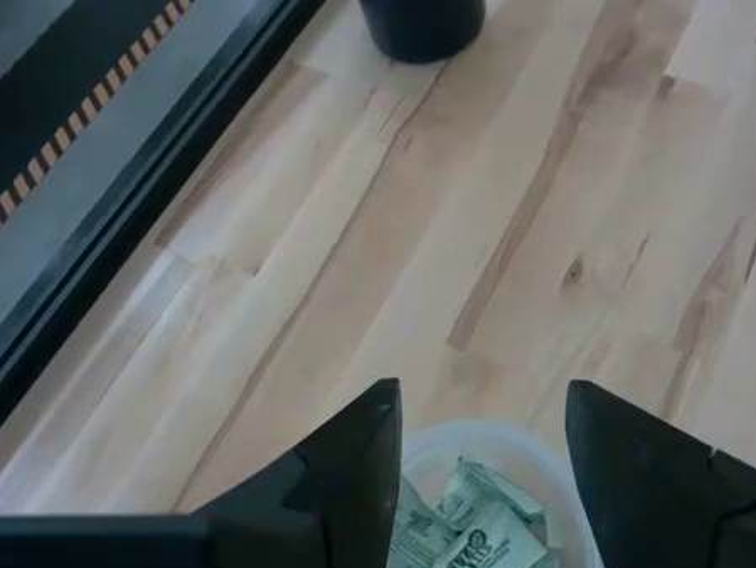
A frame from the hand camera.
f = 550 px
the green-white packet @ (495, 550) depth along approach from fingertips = 8.2 cm
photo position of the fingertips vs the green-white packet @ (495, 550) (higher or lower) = higher
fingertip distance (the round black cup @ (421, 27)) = 33.0 cm
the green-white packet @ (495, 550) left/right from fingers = 1.5 cm to the right
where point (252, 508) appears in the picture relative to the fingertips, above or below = below
